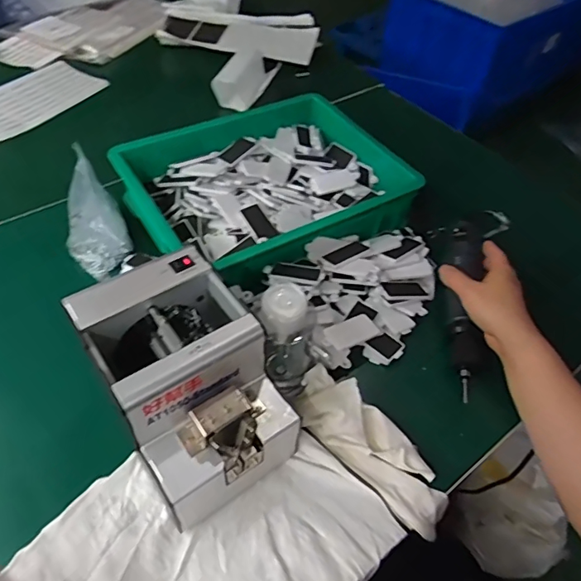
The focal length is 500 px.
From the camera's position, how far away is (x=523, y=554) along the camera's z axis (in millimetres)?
947

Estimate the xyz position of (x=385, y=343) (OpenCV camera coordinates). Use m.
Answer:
(0.109, 0.061, 0.568)

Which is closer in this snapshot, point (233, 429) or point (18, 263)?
point (233, 429)

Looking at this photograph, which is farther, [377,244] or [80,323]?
[377,244]

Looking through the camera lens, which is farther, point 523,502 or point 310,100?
point 523,502

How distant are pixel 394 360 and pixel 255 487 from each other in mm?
205

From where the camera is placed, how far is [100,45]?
94.5cm

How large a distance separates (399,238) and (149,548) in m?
0.450

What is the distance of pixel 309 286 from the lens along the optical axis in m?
0.567

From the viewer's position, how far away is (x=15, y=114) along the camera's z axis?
79.8 cm

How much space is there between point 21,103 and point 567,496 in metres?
0.942

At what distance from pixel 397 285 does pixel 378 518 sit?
270mm

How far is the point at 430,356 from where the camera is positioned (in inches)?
21.90

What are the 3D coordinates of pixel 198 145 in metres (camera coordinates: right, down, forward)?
(-0.131, -0.206, 0.703)

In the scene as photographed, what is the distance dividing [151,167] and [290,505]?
46.7 cm

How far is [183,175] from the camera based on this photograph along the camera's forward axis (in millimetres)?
680

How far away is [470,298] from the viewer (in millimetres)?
548

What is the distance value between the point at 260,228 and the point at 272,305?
19.5 cm

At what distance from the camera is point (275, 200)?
2.139 feet

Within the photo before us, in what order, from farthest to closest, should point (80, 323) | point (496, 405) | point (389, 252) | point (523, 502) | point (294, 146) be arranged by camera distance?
point (523, 502), point (294, 146), point (389, 252), point (496, 405), point (80, 323)

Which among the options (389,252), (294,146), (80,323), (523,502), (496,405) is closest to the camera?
(80,323)

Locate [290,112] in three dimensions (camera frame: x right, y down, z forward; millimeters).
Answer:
(1, -278, 772)

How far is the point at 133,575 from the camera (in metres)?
0.411
